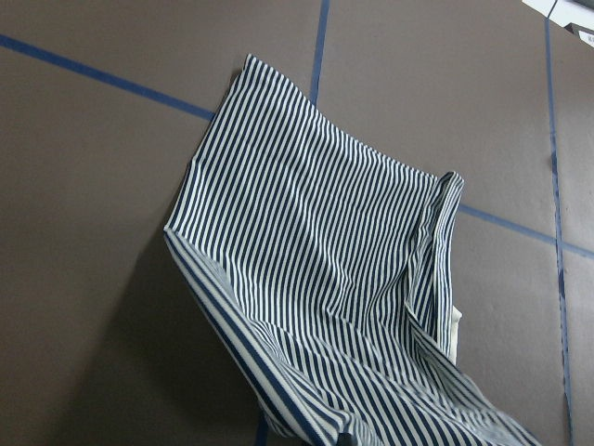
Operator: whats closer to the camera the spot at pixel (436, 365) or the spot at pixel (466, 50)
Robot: The spot at pixel (436, 365).
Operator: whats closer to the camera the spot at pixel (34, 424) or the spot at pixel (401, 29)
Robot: The spot at pixel (34, 424).
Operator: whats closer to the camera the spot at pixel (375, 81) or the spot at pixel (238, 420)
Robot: The spot at pixel (238, 420).
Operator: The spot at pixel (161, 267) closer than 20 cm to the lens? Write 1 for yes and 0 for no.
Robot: 0
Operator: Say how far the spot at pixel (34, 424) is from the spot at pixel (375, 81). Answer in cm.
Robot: 47.4 cm.
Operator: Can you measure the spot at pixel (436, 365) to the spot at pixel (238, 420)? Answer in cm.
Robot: 20.5 cm.
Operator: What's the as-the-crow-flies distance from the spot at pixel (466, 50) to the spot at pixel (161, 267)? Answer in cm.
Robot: 52.0 cm.
